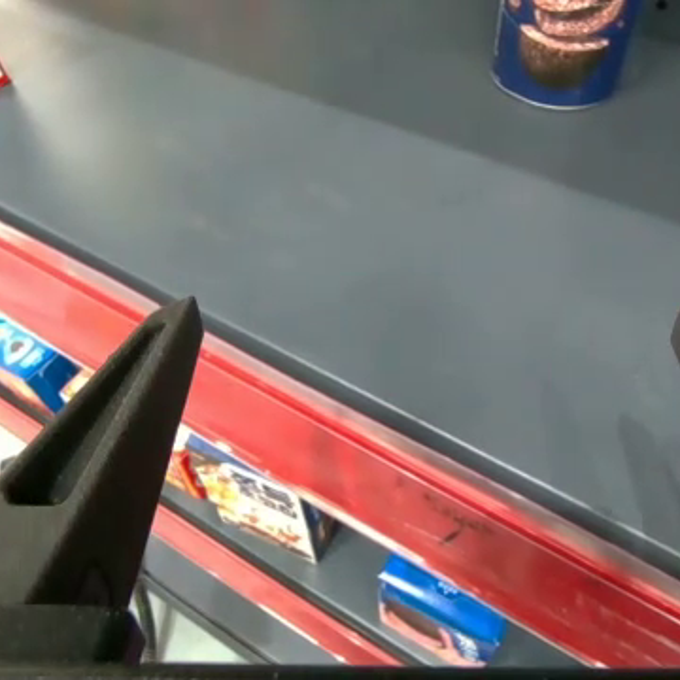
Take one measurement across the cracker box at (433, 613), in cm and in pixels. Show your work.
Real size ≈ 9.5 cm
Edge pixels: (379, 581), (494, 650)
Size in pixels = √((494 − 379)² + (650 − 581)²) = 134 px
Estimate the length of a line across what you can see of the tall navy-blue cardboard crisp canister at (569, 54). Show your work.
Real size ≈ 6.2 cm
Edge pixels: (495, 54), (624, 54)
Size in pixels = 624 − 495 = 129 px
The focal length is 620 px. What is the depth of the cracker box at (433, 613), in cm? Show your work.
Depth = focal length × real size ÷ size in pixels = 620 × 9.5 ÷ 134 = 44.0 cm
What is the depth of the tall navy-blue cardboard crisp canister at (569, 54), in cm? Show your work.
Depth = focal length × real size ÷ size in pixels = 620 × 6.2 ÷ 129 = 29.8 cm
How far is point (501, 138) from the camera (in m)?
0.292
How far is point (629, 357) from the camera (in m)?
0.215
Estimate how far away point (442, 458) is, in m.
0.193
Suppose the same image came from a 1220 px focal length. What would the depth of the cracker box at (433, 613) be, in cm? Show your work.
Depth = focal length × real size ÷ size in pixels = 1220 × 9.5 ÷ 134 = 86.5 cm
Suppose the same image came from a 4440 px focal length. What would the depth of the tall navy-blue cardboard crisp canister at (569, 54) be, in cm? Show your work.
Depth = focal length × real size ÷ size in pixels = 4440 × 6.2 ÷ 129 = 213.4 cm
